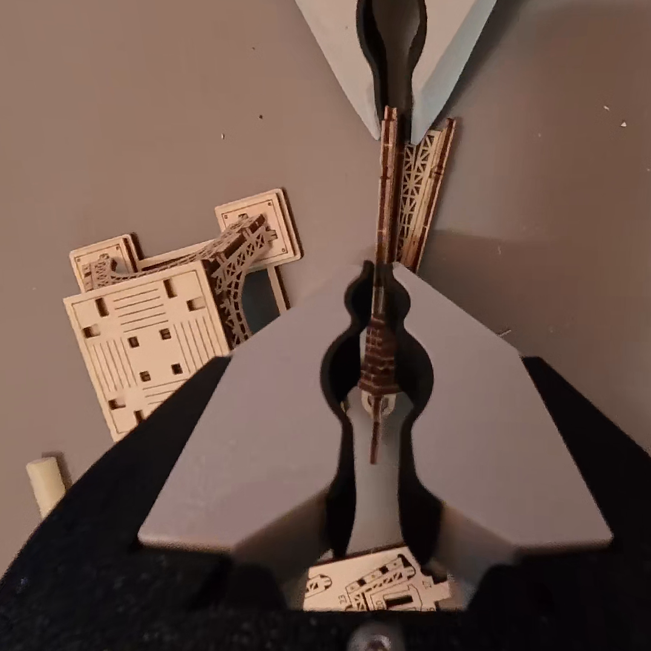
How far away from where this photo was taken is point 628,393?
158 millimetres

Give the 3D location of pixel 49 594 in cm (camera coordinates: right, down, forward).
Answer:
(-3.2, 3.2, 6.3)

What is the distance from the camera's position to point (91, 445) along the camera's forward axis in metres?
0.209

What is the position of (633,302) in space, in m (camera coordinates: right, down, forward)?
(0.105, -0.007, 0.153)

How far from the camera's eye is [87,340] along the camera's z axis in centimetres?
15.8

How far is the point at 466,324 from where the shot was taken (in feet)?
0.341

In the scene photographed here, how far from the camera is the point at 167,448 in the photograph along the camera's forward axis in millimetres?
81

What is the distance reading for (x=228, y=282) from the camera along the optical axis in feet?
0.516

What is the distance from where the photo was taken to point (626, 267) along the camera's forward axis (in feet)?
0.497

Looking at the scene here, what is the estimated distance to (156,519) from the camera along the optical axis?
7.0 centimetres

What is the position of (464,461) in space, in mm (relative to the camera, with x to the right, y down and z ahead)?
(22, 21, 74)

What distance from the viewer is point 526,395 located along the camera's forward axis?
0.276 ft
